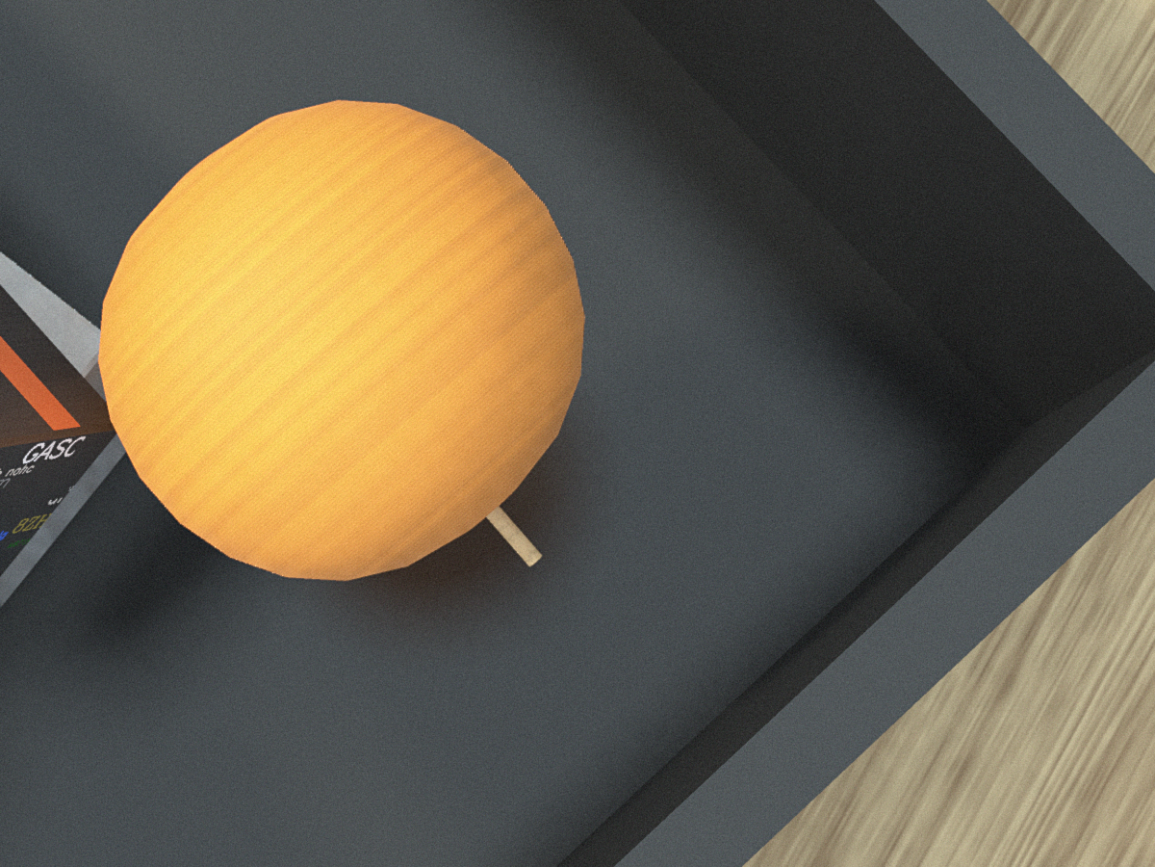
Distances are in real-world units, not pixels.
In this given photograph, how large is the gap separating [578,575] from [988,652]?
0.266 ft

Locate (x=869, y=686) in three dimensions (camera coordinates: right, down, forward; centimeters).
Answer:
(4.1, 3.5, 30.8)

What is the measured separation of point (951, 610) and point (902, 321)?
133 millimetres

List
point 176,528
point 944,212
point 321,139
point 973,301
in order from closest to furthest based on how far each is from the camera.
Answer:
point 321,139
point 944,212
point 973,301
point 176,528

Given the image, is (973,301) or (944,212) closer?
(944,212)

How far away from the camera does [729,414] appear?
430mm

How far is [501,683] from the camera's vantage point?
424mm

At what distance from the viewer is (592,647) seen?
0.425m

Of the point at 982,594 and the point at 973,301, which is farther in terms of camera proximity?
the point at 973,301

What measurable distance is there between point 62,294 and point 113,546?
51 millimetres

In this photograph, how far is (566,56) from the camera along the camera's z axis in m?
0.439

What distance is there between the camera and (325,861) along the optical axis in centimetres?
42.0

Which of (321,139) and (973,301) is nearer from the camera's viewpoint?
(321,139)

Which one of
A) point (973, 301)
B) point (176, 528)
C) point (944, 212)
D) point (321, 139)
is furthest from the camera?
point (176, 528)

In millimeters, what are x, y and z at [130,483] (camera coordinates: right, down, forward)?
(-87, 10, 429)

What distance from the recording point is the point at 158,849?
420mm

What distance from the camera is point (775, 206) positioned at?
435 mm

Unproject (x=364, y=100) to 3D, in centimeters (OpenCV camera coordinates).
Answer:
(-4.2, -6.6, 43.8)

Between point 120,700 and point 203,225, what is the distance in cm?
15.2

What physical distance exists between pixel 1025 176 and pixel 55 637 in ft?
0.689

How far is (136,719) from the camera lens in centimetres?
42.3

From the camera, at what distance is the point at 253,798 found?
421 millimetres

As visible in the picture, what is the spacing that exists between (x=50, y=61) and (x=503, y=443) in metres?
0.180
